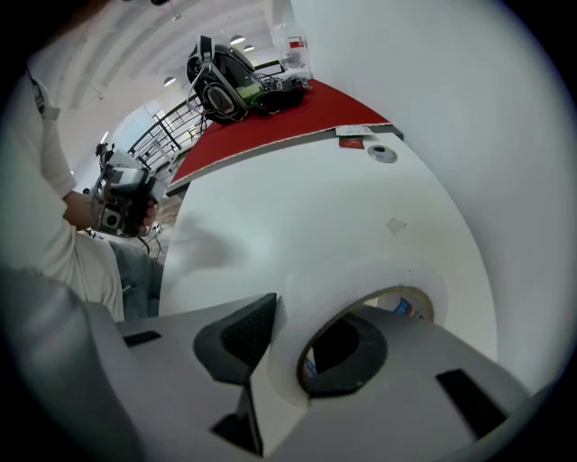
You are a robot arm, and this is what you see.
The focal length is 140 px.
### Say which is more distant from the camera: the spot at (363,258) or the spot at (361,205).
spot at (361,205)

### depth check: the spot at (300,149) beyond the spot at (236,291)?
Yes

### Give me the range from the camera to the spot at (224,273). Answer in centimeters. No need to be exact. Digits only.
20

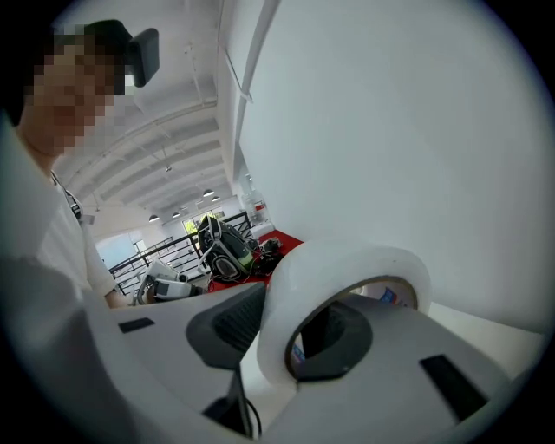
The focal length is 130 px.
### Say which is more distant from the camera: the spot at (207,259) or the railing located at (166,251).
railing located at (166,251)

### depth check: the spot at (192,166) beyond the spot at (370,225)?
Yes

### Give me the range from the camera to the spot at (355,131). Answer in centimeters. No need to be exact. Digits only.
37

